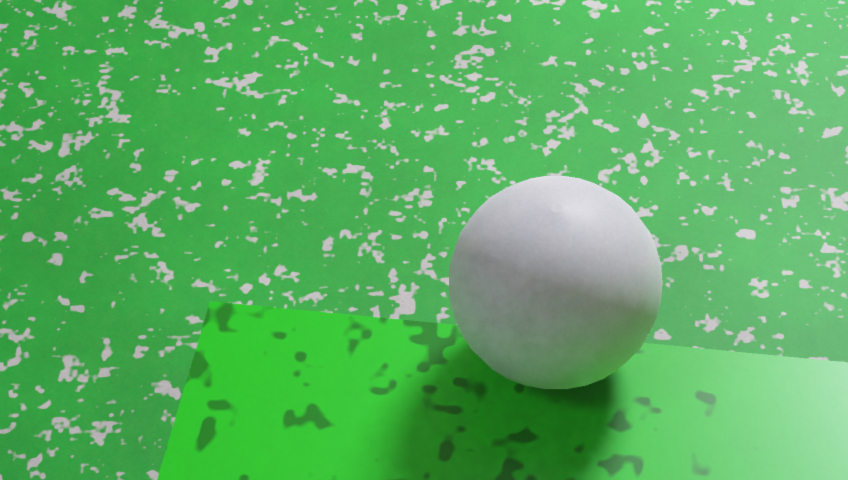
Q: Check whether the ball measures more than 0.03 m from side to side.
A: Yes
